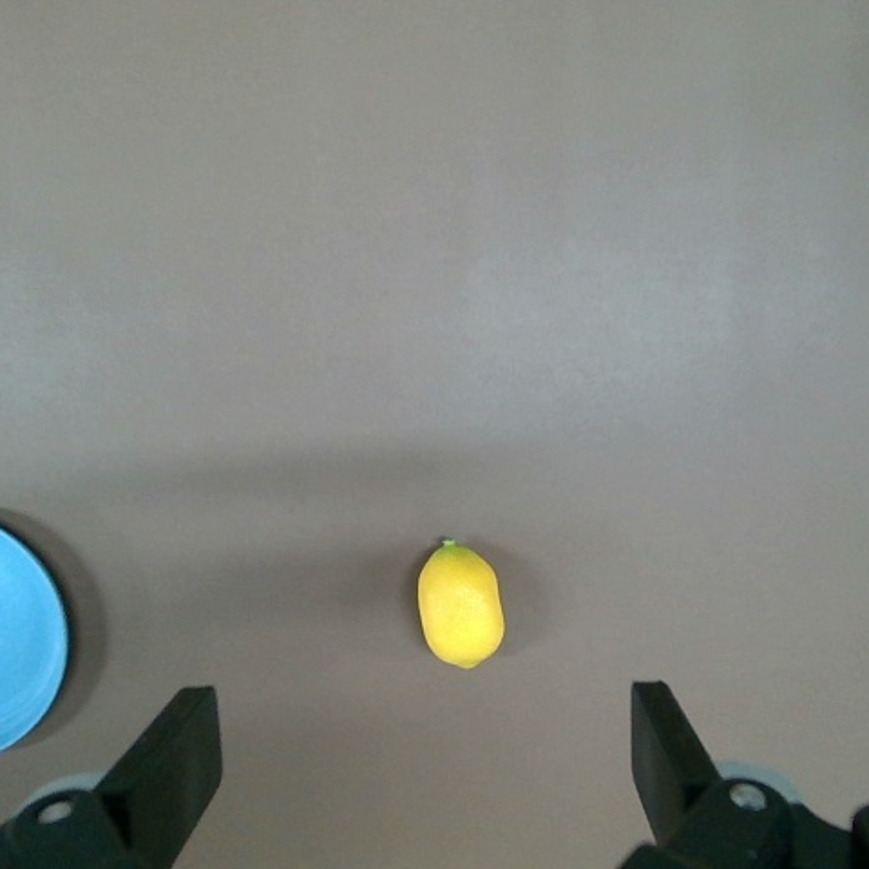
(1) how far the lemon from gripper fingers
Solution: about 0.323 m
